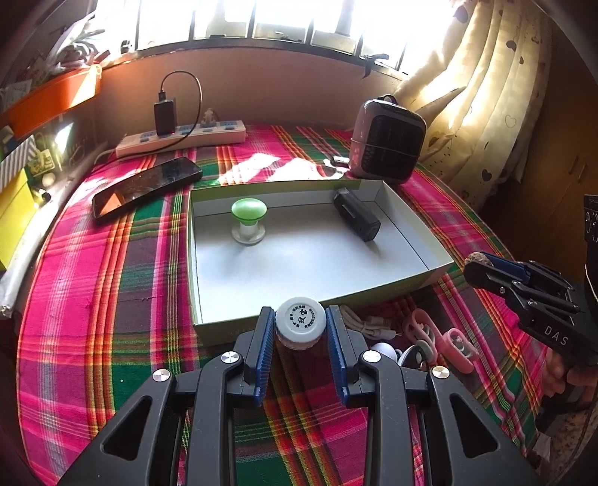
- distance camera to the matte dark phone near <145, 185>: 24.1cm
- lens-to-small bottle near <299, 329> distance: 11.0cm
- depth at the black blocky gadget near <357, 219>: 23.9cm
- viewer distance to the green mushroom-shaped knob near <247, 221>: 19.5cm
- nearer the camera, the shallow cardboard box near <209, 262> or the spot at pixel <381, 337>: the spot at pixel <381, 337>
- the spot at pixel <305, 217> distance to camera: 25.5cm
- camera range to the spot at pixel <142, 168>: 29.1cm
